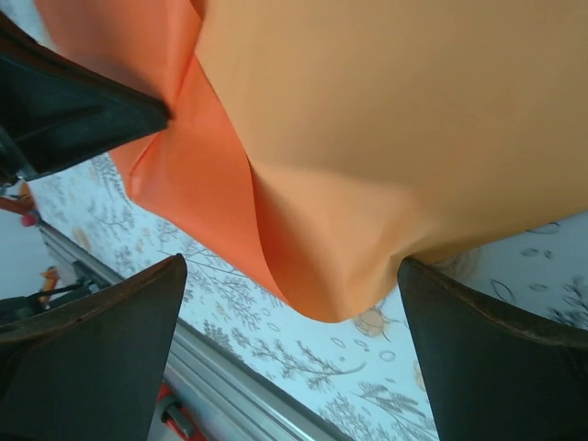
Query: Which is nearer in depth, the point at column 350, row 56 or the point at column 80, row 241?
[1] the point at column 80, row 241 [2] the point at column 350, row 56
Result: [2]
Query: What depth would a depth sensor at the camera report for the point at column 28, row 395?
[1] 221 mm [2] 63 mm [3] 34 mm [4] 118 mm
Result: [2]
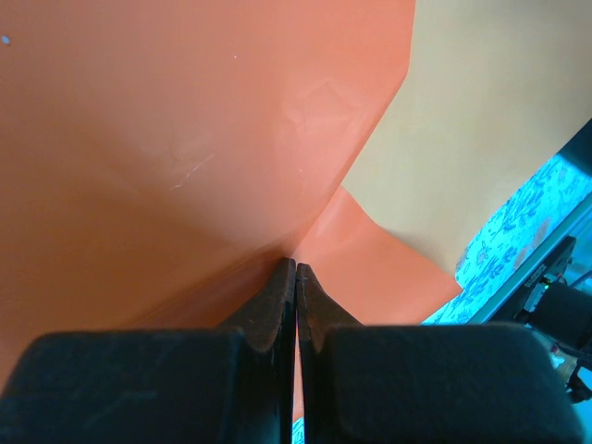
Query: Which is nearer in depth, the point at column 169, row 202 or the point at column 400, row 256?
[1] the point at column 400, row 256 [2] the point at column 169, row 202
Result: [2]
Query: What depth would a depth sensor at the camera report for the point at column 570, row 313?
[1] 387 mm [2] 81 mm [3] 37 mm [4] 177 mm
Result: [1]
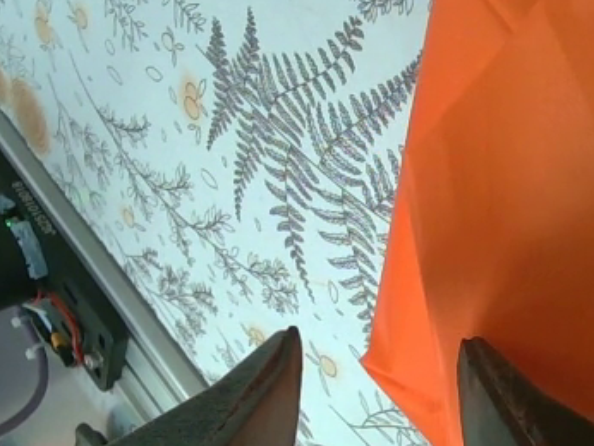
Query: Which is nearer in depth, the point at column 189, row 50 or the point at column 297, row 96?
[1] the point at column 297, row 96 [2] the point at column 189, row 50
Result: [1]
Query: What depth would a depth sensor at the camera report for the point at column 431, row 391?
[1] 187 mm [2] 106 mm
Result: [1]
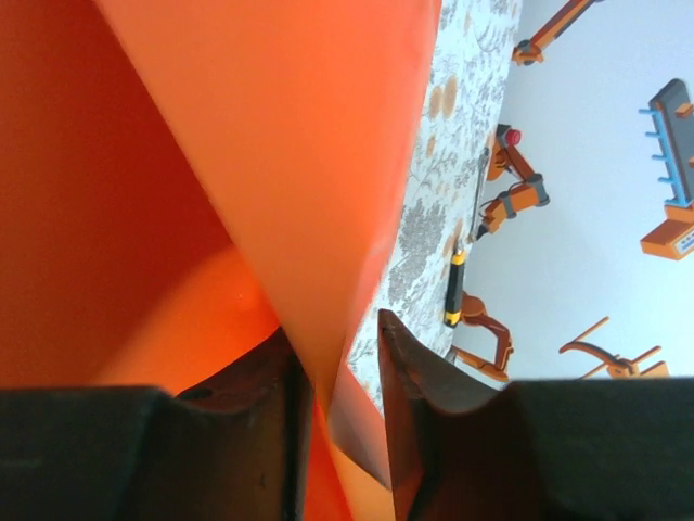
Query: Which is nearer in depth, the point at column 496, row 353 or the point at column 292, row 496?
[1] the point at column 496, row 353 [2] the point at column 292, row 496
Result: [2]
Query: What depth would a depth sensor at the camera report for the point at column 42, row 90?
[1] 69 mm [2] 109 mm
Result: [2]
